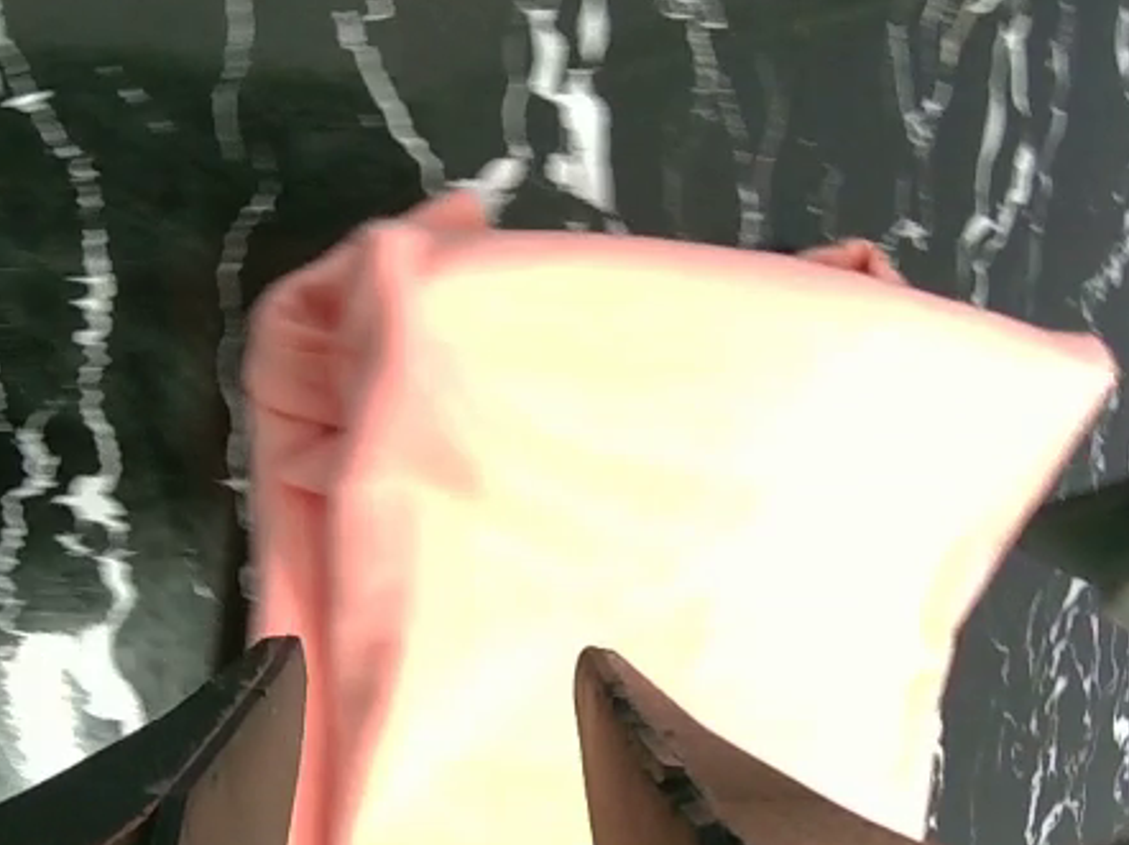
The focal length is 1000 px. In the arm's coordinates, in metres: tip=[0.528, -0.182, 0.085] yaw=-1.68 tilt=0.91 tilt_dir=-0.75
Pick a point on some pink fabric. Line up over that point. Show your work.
Pink fabric: pixel (742, 471)
Going straight down, the gripper lands at: (264, 599)
Offset right in the image ≈ 0.103 m
Offset up in the image ≈ 0.022 m
Image right, in the arm's axes = (cos(yaw), sin(yaw)) = (cos(-1.68), sin(-1.68)) = (-0.109, -0.994)
Image up, in the arm's axes = (-sin(yaw), cos(yaw)) = (0.994, -0.109)
Move = offset right × image right + offset up × image up = 0.103 × (-0.109, -0.994) + 0.022 × (0.994, -0.109) = (0.011, -0.105) m
New position = tip + move = (0.528, -0.182) + (0.011, -0.105) = (0.539, -0.287) m
Length of the move = √(0.011² + (-0.105)²) = 0.106 m
Lined up to begin with (within 0.02 m)? 0.106 ≥ 0.02, so no
